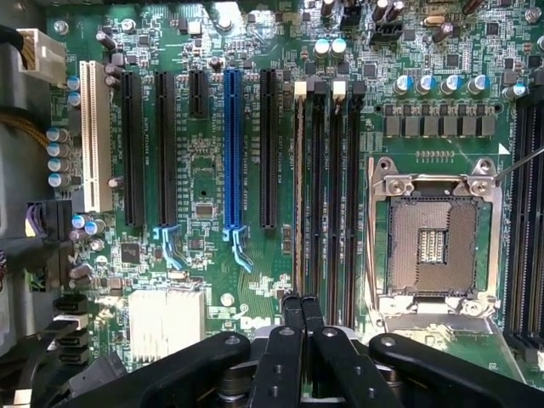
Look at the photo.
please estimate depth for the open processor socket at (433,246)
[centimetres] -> Depth: 19.5 centimetres.
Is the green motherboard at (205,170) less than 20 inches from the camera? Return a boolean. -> True
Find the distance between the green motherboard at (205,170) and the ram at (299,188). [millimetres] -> Roughly 58 millimetres in a straight line.
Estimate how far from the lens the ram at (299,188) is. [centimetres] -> 19.5 centimetres or so.
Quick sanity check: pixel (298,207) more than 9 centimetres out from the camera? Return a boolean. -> True
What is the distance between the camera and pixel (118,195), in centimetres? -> It's roughly 20.6 centimetres from the lens.
